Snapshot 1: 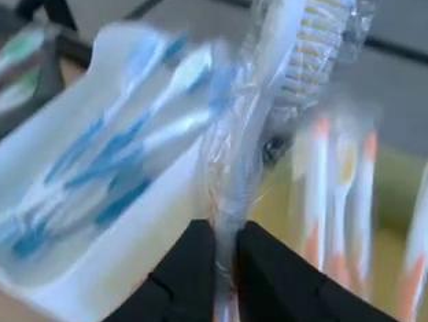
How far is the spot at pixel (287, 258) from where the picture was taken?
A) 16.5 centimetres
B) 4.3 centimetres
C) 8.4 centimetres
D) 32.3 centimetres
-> C) 8.4 centimetres
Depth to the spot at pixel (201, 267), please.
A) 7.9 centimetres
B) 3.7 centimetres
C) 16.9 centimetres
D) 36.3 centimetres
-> A) 7.9 centimetres
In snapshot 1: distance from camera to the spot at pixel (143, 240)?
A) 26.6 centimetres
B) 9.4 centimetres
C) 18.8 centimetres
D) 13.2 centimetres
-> A) 26.6 centimetres
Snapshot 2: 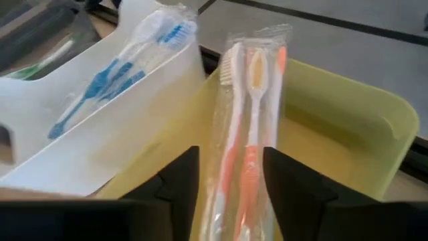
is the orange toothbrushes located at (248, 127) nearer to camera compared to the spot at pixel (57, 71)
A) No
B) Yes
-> B) Yes
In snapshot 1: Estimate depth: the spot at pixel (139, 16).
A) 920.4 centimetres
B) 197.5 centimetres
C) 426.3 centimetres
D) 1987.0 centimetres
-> B) 197.5 centimetres
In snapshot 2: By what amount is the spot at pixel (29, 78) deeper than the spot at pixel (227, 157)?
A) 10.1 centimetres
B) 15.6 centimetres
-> A) 10.1 centimetres
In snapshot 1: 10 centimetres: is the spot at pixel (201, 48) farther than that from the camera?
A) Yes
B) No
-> A) Yes
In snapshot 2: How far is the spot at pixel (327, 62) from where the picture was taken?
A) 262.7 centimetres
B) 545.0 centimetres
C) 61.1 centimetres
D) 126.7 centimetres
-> D) 126.7 centimetres
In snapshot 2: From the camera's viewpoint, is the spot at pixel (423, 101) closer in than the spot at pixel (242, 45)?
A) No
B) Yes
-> A) No
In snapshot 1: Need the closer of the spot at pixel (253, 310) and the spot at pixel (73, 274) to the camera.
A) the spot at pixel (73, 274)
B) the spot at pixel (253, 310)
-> B) the spot at pixel (253, 310)
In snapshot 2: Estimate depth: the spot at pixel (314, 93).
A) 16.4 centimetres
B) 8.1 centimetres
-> A) 16.4 centimetres
